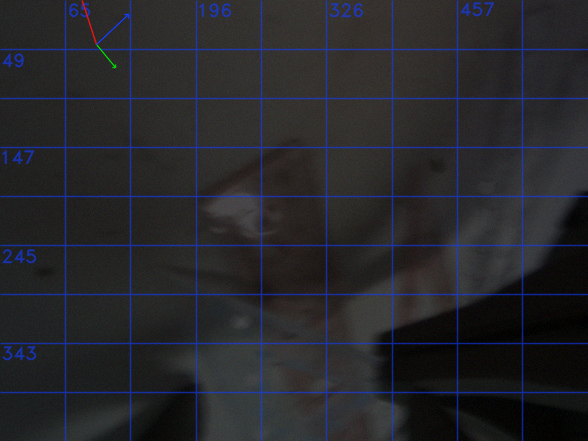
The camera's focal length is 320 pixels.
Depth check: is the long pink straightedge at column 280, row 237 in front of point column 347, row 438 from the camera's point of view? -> Yes
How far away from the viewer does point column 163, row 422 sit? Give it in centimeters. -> Around 8 cm
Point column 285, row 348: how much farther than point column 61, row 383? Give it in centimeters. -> Around 4 cm
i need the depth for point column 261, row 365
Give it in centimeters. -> Around 11 cm
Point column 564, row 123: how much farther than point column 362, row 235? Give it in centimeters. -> Around 8 cm
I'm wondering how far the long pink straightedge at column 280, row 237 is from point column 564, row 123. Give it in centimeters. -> Around 22 cm
